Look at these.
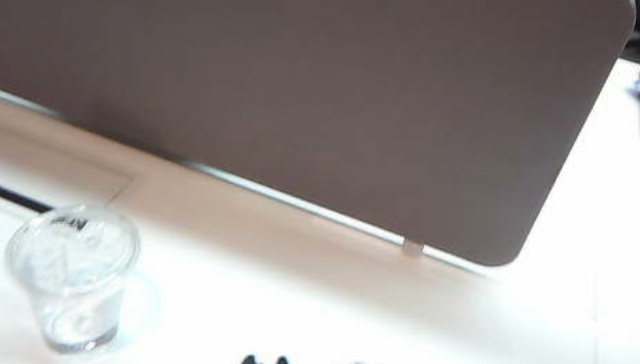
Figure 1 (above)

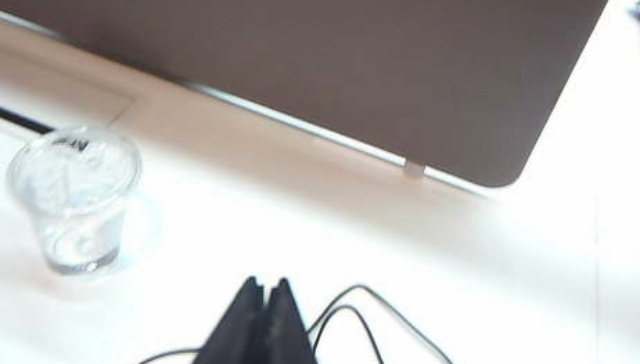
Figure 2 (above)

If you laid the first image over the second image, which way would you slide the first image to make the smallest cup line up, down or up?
Up.
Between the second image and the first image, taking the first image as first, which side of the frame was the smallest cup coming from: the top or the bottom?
The bottom.
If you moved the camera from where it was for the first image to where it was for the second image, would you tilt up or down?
Down.
